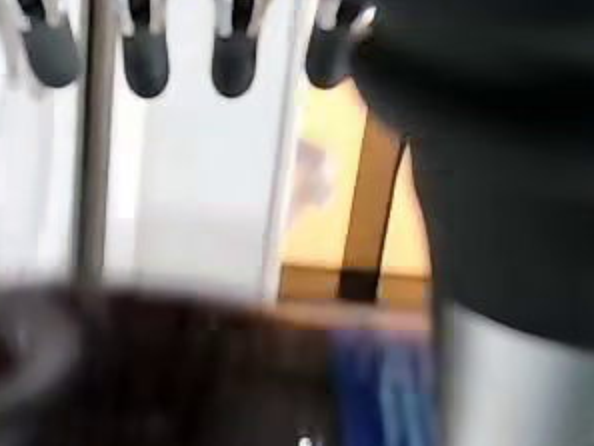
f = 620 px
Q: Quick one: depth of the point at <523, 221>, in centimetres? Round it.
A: about 6 centimetres
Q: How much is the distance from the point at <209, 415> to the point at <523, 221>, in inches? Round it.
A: about 3 inches
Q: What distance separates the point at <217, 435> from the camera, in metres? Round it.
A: about 0.11 metres
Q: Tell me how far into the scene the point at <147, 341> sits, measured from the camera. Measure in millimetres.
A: about 122 millimetres
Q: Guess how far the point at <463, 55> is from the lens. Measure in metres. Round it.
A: about 0.06 metres
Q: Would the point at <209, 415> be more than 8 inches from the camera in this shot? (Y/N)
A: N
